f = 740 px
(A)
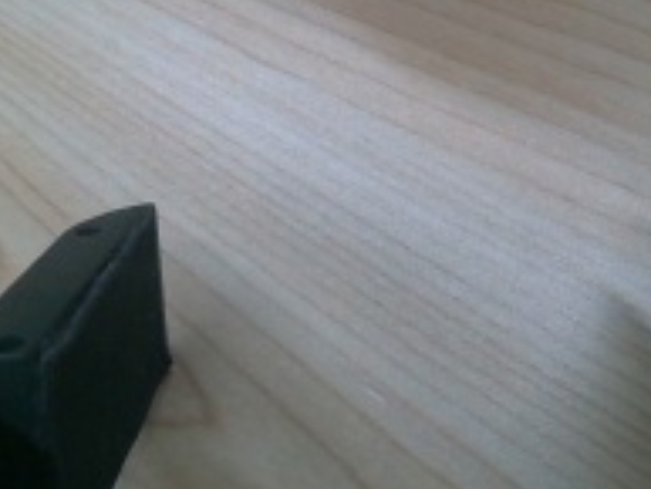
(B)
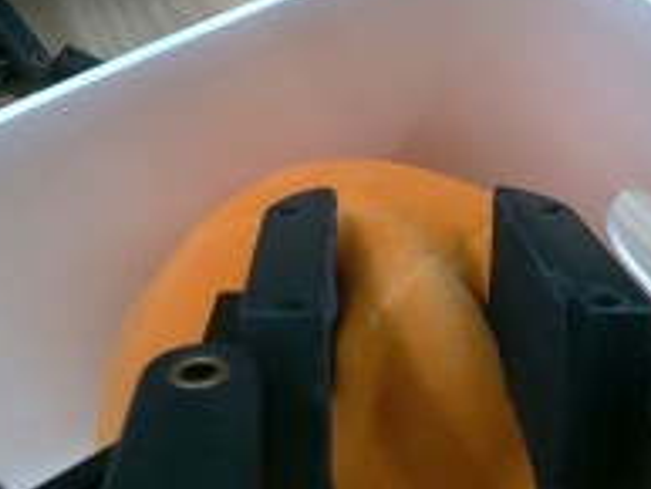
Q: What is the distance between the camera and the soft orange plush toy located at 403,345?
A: 3.5 inches.
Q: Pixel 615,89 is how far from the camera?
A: 5.3 inches.
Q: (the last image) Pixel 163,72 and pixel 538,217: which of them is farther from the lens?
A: Pixel 163,72.
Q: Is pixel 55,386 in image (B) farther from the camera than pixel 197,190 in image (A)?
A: Yes.
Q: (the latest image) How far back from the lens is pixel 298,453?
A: 3.0 inches.
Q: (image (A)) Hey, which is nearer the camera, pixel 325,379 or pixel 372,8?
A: Pixel 325,379.
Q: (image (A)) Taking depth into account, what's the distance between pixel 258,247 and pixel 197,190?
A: 0.6 inches.
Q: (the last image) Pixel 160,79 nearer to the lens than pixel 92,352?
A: Yes.
